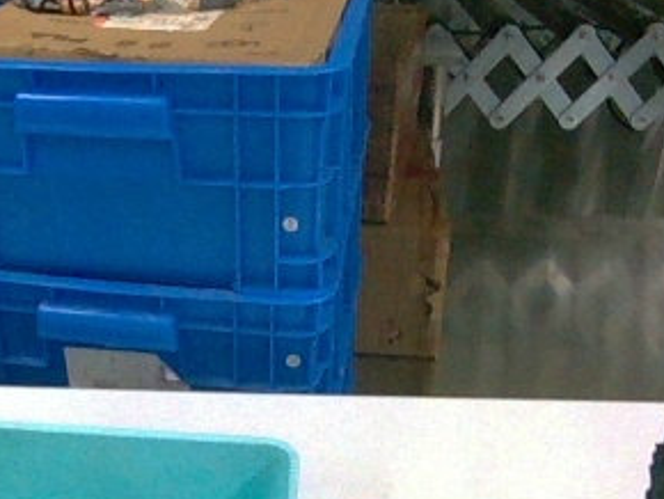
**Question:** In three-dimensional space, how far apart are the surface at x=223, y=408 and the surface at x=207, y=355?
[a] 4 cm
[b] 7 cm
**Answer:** b

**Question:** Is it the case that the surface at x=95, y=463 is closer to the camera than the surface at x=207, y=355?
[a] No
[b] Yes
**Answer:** b

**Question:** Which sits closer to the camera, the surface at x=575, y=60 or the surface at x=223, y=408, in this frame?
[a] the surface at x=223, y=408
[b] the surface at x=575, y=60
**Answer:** a

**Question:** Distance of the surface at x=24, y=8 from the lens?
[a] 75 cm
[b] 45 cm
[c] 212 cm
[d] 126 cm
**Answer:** a

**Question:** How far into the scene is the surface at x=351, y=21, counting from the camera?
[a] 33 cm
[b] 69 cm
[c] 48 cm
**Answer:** b

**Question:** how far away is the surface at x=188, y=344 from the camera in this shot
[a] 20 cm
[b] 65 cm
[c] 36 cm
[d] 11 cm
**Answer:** b

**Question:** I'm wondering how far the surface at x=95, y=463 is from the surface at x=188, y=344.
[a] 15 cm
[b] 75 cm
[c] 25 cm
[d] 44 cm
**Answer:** c

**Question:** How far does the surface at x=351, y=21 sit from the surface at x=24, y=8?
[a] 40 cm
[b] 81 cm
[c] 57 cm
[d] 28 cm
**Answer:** d

